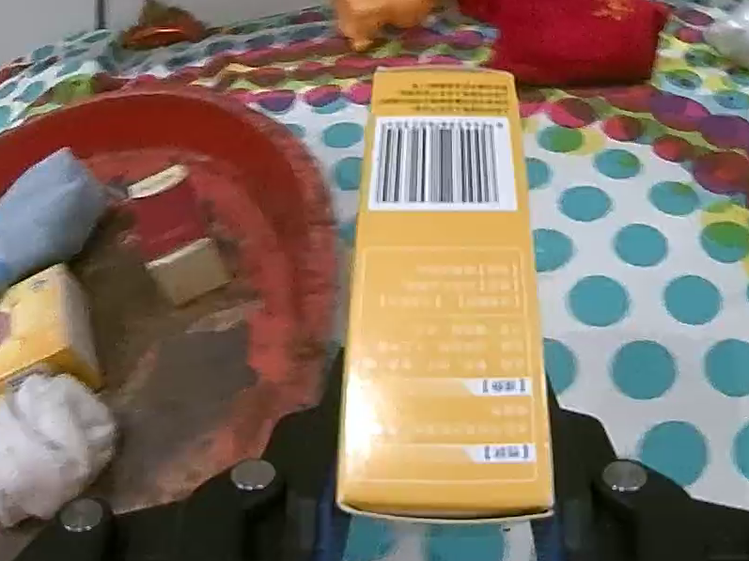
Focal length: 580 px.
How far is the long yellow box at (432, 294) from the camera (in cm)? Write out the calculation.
Real span ≈ 2.9 cm
Edges: (351, 294), (536, 294)
Span in pixels = 536 - 351 = 185 px
Depth = focal length · real span / span in pixels = 580 · 2.9 / 185 = 9.1 cm
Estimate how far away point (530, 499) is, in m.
0.074
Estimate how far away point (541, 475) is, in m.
0.076
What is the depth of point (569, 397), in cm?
18.8
